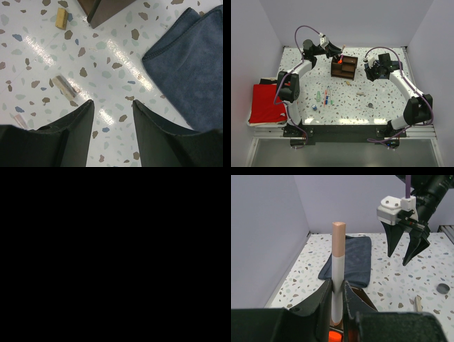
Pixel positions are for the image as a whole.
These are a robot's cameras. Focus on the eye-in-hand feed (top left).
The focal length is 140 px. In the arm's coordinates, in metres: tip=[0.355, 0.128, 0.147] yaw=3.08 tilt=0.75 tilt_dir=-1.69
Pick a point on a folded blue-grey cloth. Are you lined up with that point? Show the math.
Folded blue-grey cloth: at (184, 66)
Where the gripper would land if it went straight down: (109, 85)
Gap right in the picture: about 0.148 m
Gap up in the picture: about 0.040 m
Picture right, in the arm's axes = (cos(yaw), sin(yaw)) = (cos(3.08), sin(3.08)) = (-0.998, 0.062)
Picture up, in the arm's axes = (-sin(yaw), cos(yaw)) = (-0.062, -0.998)
Move = gap right * picture right + gap up * picture up = 0.148 * (-0.998, 0.062) + 0.040 * (-0.062, -0.998) = (-0.150, -0.031) m
Goal = tip + move = (0.355, 0.128) + (-0.150, -0.031) = (0.205, 0.097) m
Distance to move = sqrt((-0.150)^2 + (-0.031)^2) = 0.153 m
Lined up (within 0.02 m)? 0.153 >= 0.02, so no
